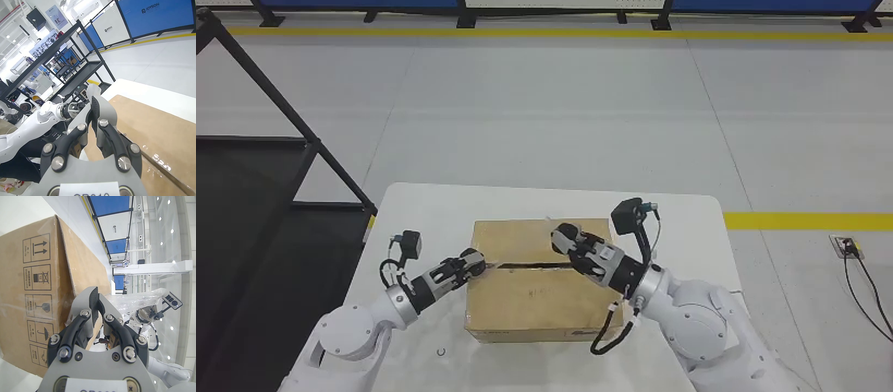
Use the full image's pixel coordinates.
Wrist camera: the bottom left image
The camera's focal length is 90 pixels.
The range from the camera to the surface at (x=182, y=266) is 3.67 m.
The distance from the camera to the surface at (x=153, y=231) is 5.16 m.
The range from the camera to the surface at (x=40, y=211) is 0.25 m.
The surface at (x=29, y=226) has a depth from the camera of 0.11 m.
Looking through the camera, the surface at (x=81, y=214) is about 1.85 m away.
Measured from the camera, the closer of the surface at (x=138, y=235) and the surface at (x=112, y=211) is the surface at (x=112, y=211).
